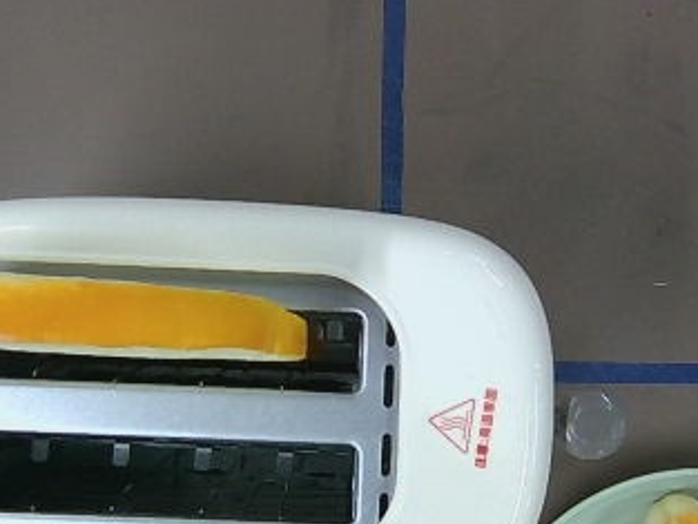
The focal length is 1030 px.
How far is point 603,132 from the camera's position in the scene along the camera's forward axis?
481mm

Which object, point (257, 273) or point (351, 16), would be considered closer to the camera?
point (257, 273)

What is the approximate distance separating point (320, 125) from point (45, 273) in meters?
0.188

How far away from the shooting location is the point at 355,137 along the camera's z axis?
0.483 metres

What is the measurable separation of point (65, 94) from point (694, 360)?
0.319m

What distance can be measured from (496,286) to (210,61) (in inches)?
8.58

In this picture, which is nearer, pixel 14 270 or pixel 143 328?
pixel 143 328

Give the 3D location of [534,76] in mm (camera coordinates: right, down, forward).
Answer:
(86, -85, 480)

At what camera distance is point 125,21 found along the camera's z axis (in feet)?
1.583

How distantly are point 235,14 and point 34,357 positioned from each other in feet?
0.693

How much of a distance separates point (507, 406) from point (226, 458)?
103mm

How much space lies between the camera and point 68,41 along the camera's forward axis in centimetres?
48.3

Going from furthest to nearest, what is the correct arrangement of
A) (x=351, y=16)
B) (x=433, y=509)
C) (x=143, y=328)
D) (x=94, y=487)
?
(x=351, y=16) → (x=94, y=487) → (x=433, y=509) → (x=143, y=328)

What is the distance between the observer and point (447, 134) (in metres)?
0.482

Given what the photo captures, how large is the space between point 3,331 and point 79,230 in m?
0.083

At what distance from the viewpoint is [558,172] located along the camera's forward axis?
1.581 feet

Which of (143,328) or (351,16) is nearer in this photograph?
(143,328)

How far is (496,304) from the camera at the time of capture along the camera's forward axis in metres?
0.321

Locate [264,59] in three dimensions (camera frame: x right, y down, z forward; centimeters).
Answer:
(-3.8, -9.2, 48.2)

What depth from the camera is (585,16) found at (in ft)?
1.570

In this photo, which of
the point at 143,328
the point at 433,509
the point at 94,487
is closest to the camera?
the point at 143,328

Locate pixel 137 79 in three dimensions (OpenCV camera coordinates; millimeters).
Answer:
(-96, -83, 484)

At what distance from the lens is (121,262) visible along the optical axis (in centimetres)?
32.4
